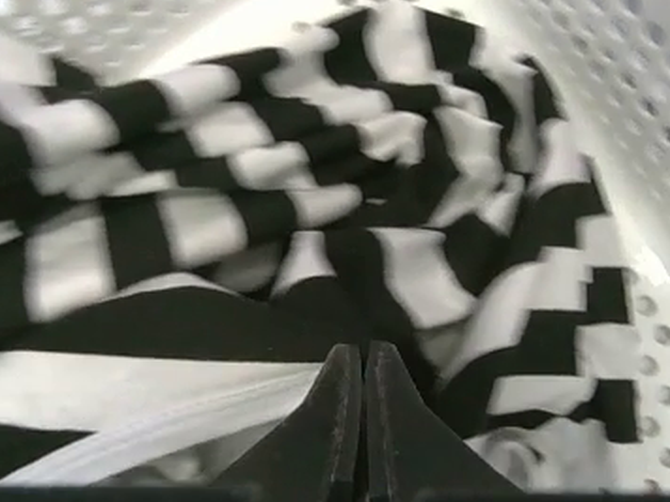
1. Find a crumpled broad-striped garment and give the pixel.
(241, 168)
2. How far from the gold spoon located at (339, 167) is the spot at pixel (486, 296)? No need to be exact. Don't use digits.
No gold spoon in this image
